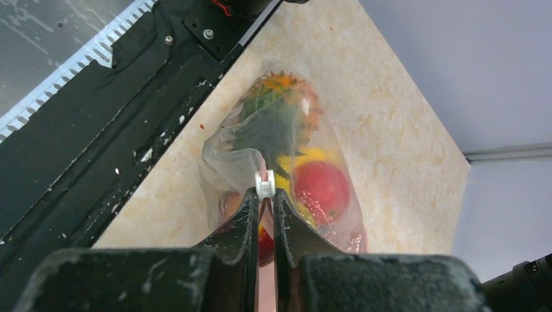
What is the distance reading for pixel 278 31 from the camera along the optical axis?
45.3cm

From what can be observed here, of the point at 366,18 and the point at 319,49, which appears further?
the point at 366,18

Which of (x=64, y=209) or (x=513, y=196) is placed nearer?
(x=64, y=209)

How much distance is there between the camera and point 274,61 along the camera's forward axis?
1.453ft

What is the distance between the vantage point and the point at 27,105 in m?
0.265

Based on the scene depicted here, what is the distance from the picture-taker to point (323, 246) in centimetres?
7.9

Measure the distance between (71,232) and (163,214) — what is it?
3.52 inches

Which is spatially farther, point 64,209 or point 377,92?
point 377,92

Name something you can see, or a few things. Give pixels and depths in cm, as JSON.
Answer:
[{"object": "black mounting rail", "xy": [97, 123], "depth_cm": 29.5}, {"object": "pale-pink zipper", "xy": [265, 186], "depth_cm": 13.5}]

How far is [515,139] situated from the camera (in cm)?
74.5

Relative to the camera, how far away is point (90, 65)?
0.970 ft

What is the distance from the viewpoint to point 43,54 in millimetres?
274

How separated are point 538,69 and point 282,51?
55.1 centimetres

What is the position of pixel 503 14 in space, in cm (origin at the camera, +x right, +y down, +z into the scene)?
(43.6, -27.5, 53.4)

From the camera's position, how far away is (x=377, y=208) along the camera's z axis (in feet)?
1.828

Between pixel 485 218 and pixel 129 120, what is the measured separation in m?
0.849

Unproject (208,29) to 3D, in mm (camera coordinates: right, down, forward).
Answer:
(-90, -171, 372)

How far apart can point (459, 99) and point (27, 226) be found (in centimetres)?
87.8
